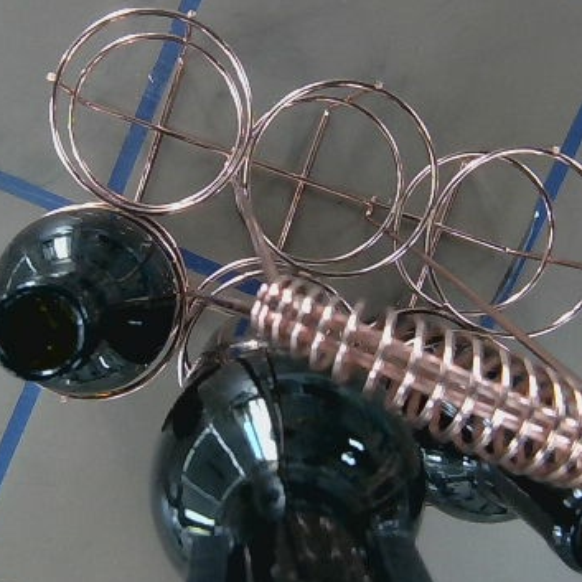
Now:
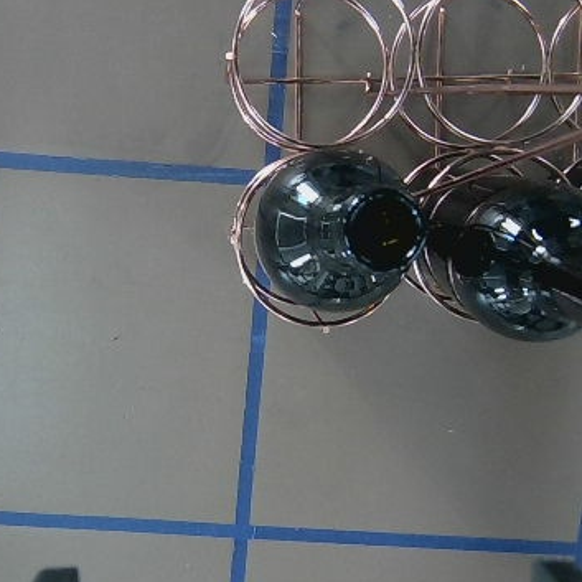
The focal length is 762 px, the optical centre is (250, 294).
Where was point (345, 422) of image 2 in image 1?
[99, 497]
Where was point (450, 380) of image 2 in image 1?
hidden
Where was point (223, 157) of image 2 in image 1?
[57, 182]
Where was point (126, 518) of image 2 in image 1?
out of view
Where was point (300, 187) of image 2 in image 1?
[55, 245]
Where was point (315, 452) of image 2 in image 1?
[58, 518]
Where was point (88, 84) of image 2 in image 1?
out of view
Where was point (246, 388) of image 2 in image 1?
[5, 428]
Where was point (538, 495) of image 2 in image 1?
out of view
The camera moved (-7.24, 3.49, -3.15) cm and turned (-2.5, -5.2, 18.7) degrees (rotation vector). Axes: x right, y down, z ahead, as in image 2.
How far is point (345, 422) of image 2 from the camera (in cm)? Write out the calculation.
Same point in image 1: (99, 497)
Lens distortion: small
Corrected for the turn = (99, 497) rotated by (2.5, 5.2, -18.7) degrees = (236, 486)
Shift in x = 236 - 345 = -109 px
Pixels from centre = 236 - 250 = -14 px
Depth = (focal length * move right - pixels from centre * move ahead) / shift = (762 * (-7.24) - (-14) * (-3.15)) / (-109) = (-5516.88 - 44.1) / (-109) = -5560.98 / (-109) = 51.0 cm
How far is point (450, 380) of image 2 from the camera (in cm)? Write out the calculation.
Same point in image 1: hidden, so can't triangulate
Estimated depth: about 50.7 cm
